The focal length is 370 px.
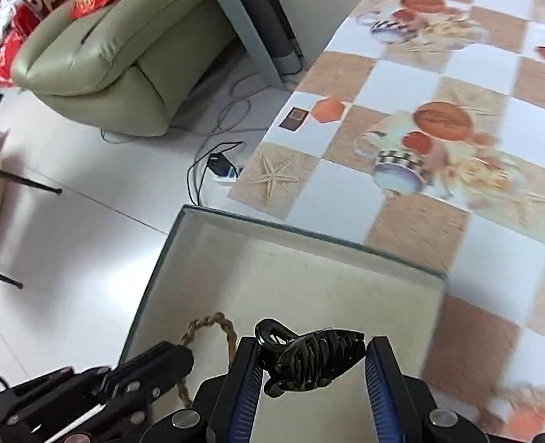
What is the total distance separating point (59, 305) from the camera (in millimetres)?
1184

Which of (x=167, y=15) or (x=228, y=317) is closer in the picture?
(x=228, y=317)

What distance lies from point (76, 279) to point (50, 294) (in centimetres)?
16.7

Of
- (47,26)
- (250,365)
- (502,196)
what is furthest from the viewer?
(47,26)

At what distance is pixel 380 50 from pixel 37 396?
40.2cm

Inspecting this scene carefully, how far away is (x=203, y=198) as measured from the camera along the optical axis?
3.538 feet

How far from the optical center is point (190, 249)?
31.8 centimetres

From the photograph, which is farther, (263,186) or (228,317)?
(263,186)

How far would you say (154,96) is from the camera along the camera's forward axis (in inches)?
36.28

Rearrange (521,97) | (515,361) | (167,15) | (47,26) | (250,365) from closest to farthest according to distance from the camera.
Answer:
(250,365)
(515,361)
(521,97)
(167,15)
(47,26)

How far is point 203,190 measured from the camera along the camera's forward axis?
3.579 ft

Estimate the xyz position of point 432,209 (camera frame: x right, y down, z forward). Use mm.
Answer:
(119, -11, 260)

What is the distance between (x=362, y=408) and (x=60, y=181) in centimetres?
164.0

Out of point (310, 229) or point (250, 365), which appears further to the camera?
point (310, 229)

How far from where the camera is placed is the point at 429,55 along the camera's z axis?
31.6cm

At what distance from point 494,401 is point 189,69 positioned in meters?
1.05

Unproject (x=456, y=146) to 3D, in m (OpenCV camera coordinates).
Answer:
(0.147, -0.064, 0.271)

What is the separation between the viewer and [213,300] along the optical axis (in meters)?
0.29

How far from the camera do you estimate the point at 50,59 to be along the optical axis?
99.1 cm

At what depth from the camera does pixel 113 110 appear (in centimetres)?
98.3

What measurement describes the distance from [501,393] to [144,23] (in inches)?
36.24

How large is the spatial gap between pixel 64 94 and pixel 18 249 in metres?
0.83

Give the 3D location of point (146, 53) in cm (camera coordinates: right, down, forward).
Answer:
(-31.9, -41.7, 81.9)
